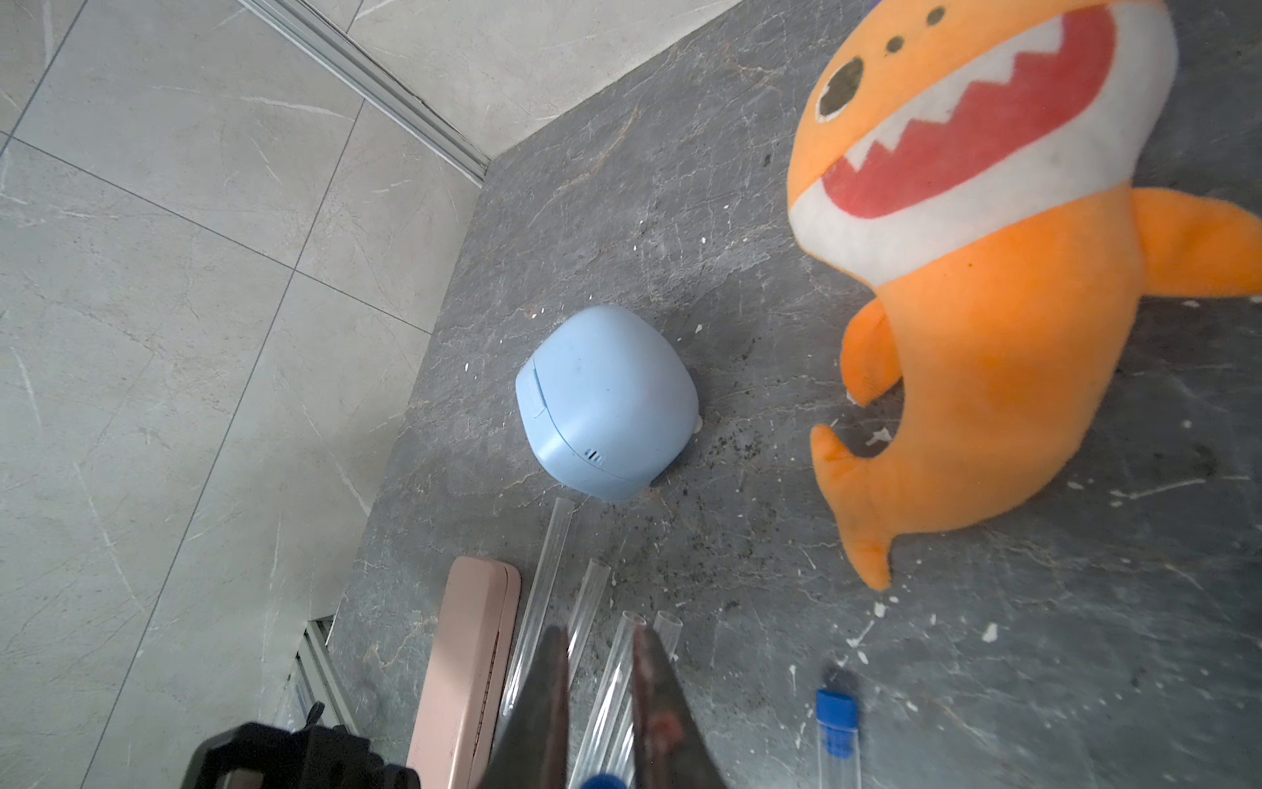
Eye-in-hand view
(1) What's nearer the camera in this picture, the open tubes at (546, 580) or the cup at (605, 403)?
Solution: Should be the cup.
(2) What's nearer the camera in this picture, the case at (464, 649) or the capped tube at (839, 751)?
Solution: Should be the capped tube.
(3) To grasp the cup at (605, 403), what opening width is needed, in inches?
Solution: Just about 3.8 in.
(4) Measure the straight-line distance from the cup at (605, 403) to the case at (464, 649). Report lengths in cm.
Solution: I'd say 23.5 cm.
